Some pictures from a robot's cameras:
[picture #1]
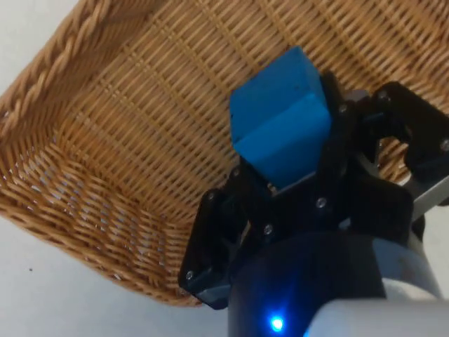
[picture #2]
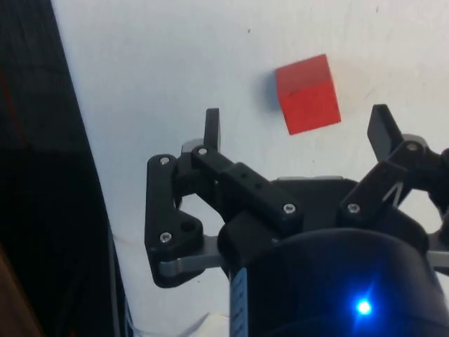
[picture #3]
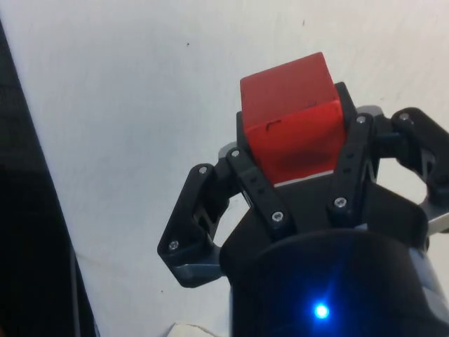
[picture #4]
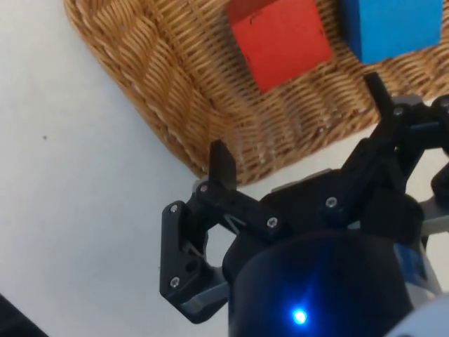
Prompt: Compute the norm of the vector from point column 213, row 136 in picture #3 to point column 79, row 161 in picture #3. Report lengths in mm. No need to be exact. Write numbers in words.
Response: one hundred seventy millimetres

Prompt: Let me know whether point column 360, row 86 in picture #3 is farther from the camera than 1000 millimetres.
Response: no

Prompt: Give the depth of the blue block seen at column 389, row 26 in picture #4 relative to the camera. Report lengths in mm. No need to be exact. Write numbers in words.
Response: two hundred sixty-one millimetres

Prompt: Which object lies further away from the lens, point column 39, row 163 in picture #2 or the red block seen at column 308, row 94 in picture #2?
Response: point column 39, row 163 in picture #2

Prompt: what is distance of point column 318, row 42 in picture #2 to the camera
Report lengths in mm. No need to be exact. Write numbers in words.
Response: four hundred two millimetres

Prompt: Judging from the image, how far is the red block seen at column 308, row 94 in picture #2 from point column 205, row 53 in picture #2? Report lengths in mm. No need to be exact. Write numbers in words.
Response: one hundred ten millimetres

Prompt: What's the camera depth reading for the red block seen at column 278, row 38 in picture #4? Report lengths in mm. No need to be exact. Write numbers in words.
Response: two hundred forty-seven millimetres

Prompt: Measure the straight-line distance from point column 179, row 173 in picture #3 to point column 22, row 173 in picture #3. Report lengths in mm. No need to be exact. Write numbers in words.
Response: one thousand two hundred thirty-three millimetres

